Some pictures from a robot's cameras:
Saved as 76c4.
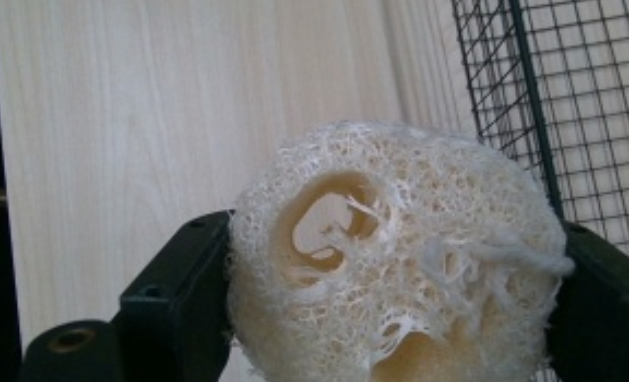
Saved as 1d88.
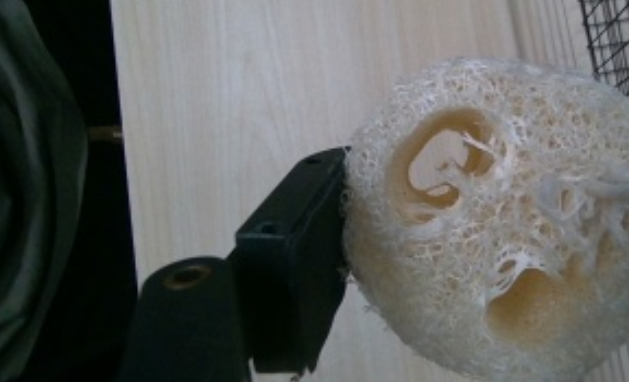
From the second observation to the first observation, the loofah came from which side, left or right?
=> right
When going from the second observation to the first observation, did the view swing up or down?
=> up
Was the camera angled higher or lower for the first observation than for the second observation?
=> higher
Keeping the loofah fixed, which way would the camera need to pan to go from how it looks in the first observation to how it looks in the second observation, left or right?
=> left
